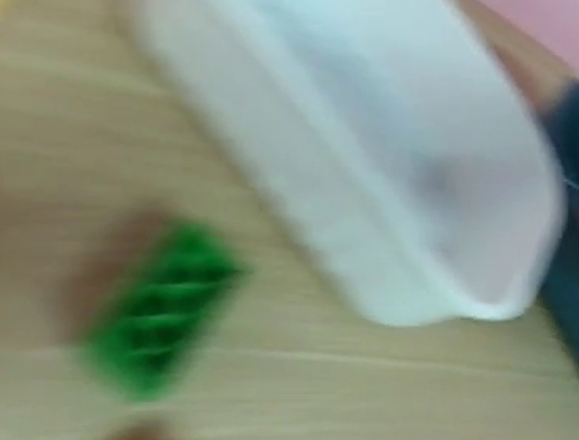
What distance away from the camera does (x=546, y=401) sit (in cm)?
39.3

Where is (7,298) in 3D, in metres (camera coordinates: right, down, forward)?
(-0.098, 0.025, 0.214)

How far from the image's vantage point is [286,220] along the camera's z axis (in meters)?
0.305

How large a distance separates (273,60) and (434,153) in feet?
0.584

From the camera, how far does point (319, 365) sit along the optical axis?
28.8cm

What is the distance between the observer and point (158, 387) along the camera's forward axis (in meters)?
0.215

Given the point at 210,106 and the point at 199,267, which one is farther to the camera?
the point at 210,106

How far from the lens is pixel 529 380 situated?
1.270ft

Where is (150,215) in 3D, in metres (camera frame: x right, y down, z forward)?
(-0.055, -0.002, 0.263)

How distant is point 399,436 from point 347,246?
97mm

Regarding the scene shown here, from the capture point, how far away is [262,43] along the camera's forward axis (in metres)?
0.246

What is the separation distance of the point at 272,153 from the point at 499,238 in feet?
0.463

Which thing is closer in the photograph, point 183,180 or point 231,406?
point 231,406

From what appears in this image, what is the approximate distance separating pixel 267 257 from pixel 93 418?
0.109 m

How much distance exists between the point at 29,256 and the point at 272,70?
0.112 metres

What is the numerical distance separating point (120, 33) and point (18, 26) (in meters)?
0.050

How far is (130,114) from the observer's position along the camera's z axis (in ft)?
0.905

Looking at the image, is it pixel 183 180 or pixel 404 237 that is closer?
pixel 404 237

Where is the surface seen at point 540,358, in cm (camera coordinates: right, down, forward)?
(16.5, 8.6, 40.4)

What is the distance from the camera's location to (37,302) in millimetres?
220

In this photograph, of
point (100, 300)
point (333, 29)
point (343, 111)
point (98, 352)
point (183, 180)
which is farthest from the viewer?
point (333, 29)

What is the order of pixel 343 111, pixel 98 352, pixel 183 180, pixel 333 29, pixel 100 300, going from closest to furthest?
pixel 98 352 < pixel 100 300 < pixel 183 180 < pixel 343 111 < pixel 333 29

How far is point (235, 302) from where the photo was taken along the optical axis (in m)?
0.273
